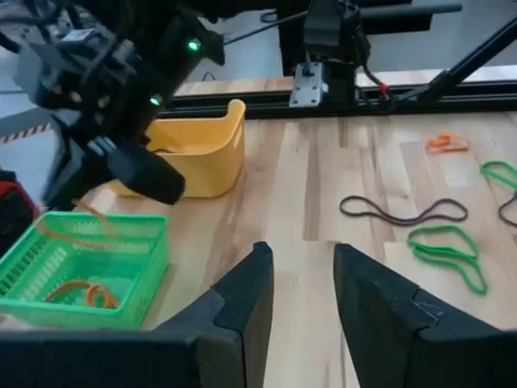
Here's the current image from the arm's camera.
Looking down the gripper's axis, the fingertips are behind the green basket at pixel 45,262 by 228 mm.
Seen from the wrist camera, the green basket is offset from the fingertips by 254 mm to the left.
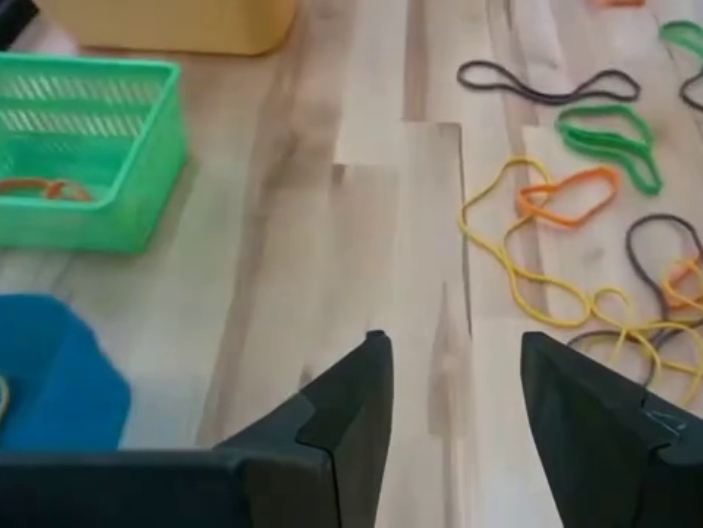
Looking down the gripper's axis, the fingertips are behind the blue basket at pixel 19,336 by 86 mm.
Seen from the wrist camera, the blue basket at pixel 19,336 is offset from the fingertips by 184 mm to the left.
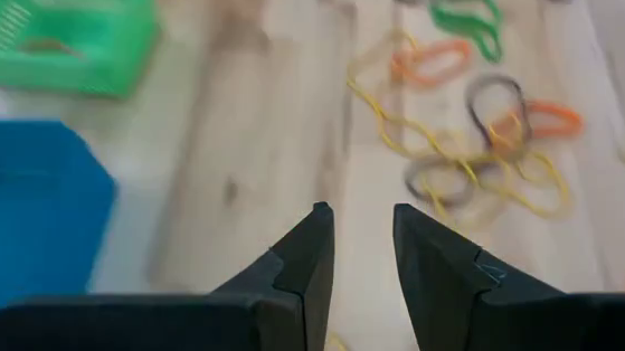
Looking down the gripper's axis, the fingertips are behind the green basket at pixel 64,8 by 268 mm.
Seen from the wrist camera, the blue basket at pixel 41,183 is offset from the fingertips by 227 mm to the left.
